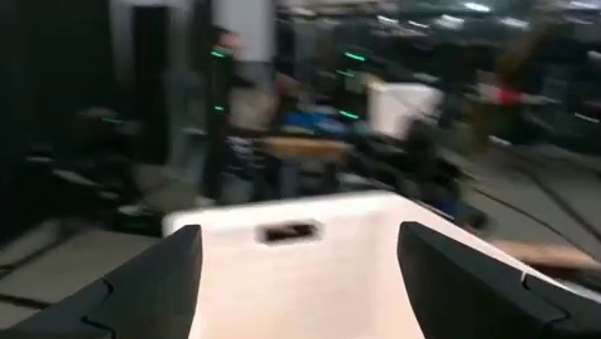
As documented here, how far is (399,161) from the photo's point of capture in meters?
0.666

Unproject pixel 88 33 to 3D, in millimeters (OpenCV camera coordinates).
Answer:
(-1479, -951, 2724)

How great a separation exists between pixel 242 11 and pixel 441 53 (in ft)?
6.408

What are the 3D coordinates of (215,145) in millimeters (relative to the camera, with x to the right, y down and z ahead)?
(-169, -48, 790)

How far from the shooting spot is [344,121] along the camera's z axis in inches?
80.82

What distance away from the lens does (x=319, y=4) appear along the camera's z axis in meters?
4.052

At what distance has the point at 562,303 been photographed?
68 mm

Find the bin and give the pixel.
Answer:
(299, 293)

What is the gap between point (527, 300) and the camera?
0.227 feet

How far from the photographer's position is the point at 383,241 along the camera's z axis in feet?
1.735

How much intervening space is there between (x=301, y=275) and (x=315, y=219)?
73mm

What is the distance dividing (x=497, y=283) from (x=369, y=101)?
1929 mm

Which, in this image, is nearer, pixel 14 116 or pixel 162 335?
pixel 162 335

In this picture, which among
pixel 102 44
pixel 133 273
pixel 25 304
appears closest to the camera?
pixel 133 273

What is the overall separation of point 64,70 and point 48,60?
13.1 centimetres

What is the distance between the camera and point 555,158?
413.0 cm

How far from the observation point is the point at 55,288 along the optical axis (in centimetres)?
201.4

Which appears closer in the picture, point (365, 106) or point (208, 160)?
point (208, 160)
